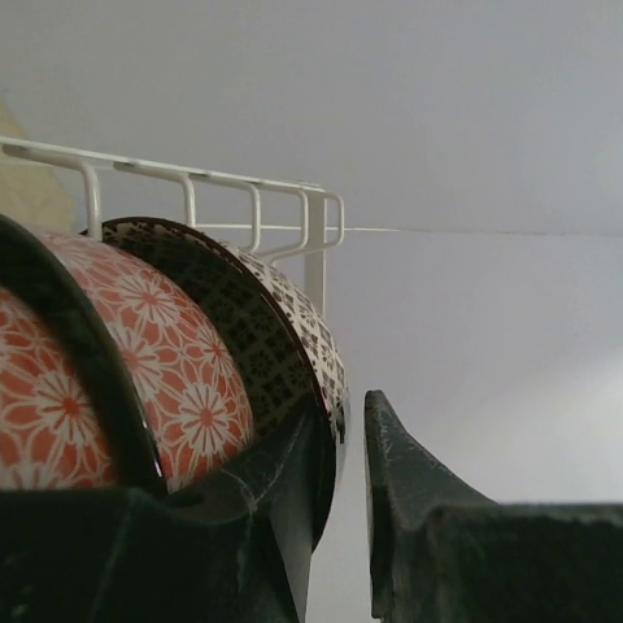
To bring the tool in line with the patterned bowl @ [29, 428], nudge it left.
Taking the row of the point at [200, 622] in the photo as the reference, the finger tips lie above it.
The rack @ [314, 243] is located 17 centimetres from the end effector's fingertips.
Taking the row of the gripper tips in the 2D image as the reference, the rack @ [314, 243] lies above it.
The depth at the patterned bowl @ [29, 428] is 7 centimetres.
